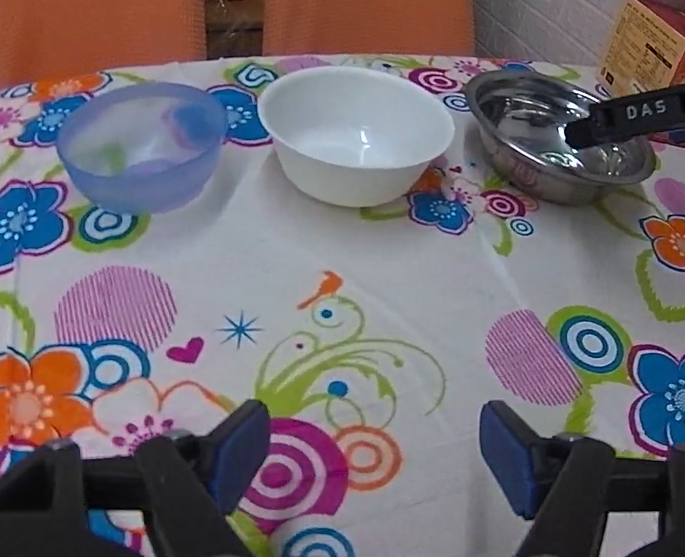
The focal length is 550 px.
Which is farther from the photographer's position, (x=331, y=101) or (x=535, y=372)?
(x=331, y=101)

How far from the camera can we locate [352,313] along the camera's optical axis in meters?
0.268

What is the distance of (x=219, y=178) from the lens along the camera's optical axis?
1.071 ft

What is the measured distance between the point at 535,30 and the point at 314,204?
2.684 ft

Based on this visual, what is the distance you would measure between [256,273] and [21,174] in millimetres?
184

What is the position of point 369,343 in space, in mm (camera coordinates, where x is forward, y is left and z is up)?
(257, -13, -31)

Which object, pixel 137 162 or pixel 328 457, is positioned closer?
pixel 328 457

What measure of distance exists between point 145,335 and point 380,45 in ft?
2.538

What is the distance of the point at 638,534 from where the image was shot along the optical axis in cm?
19.7

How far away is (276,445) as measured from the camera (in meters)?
0.216

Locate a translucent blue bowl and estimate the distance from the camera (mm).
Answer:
(139,145), 328 mm

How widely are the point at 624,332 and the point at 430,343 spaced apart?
11.9 centimetres

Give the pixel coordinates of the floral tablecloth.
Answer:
(372, 291)

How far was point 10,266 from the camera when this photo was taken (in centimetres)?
25.9

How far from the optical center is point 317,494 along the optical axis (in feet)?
0.667

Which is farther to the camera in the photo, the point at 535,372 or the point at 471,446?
the point at 535,372

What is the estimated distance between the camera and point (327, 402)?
0.233 metres

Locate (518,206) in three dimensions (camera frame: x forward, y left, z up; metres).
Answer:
(0.345, -0.116, 0.048)

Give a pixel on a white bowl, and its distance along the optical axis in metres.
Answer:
(358, 138), 0.360 metres

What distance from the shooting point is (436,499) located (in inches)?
8.12
